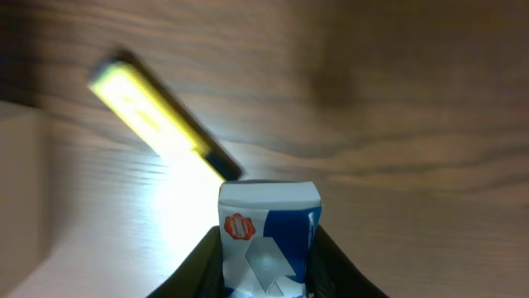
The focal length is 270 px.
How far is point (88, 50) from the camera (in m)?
0.170
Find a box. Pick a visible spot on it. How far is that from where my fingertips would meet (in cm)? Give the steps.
Where the fingertips would meet: at (261, 246), depth ≈ 9.5 cm
Box: at (270, 210), depth ≈ 7.5 cm
Forward = object depth - fingertip depth = 7.5 - 9.5 = -2.0 cm
Right of the fingertips ≈ 0.3 cm
Down from the fingertips ≈ -1.7 cm
Total distance = √(forward² + right² + down²) = √((-2.0)² + 0.3² + (-1.7)²) = 2.6 cm
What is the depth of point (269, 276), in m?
0.079
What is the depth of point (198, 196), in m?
0.199
